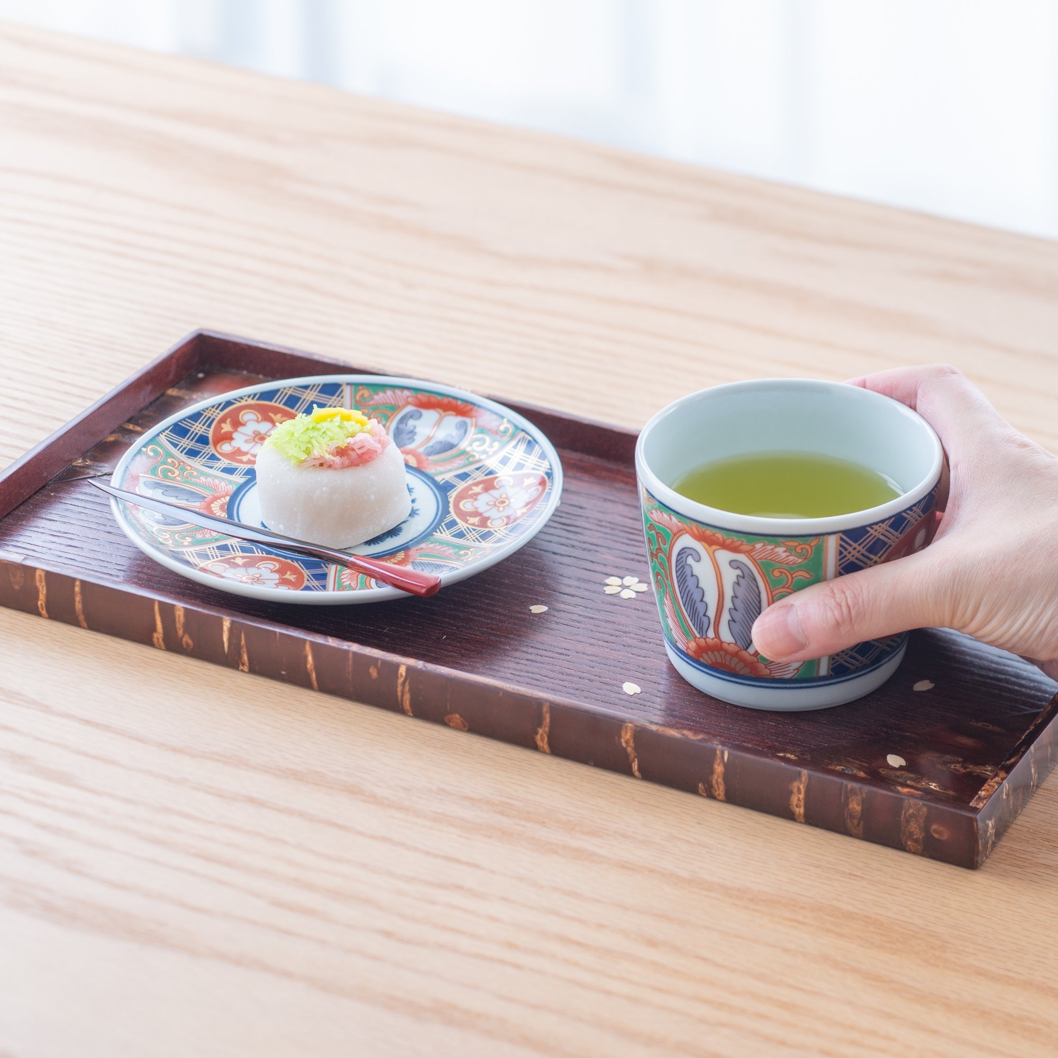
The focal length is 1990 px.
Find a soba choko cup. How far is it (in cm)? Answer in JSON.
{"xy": [775, 550], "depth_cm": 50.4}
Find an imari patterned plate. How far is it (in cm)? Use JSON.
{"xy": [445, 485], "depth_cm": 61.7}
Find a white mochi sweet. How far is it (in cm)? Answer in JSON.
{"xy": [332, 497], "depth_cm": 57.7}
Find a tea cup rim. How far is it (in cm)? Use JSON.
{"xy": [786, 522], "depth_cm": 49.9}
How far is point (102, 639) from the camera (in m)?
0.559
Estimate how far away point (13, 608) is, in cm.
56.8
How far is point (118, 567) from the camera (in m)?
0.571
